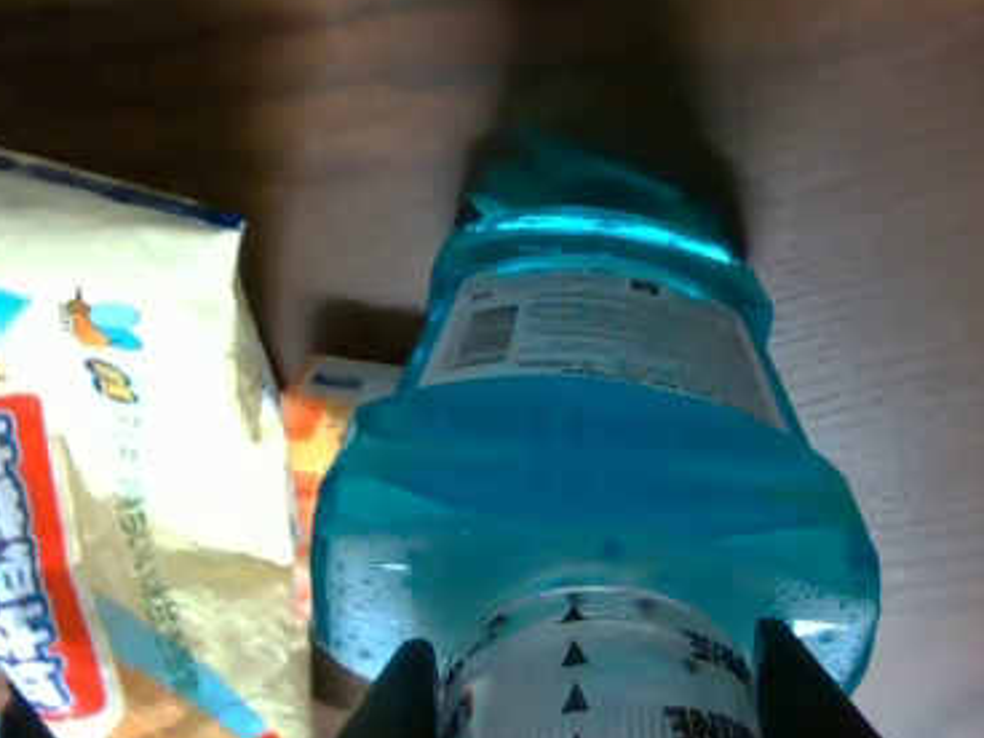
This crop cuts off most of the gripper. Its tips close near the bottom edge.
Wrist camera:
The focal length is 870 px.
where's the printed label at (584,330) from the tool tip, lateral vertical and depth
A) right by 0.1 cm, up by 2.3 cm, forward by 5.8 cm
B) right by 0.1 cm, down by 2.3 cm, forward by 5.8 cm
A

Please say distance from gripper finger tip until the cap at (597,715).
A) 1.1 cm
B) 2.1 cm
C) 0.6 cm
D) 0.3 cm
B

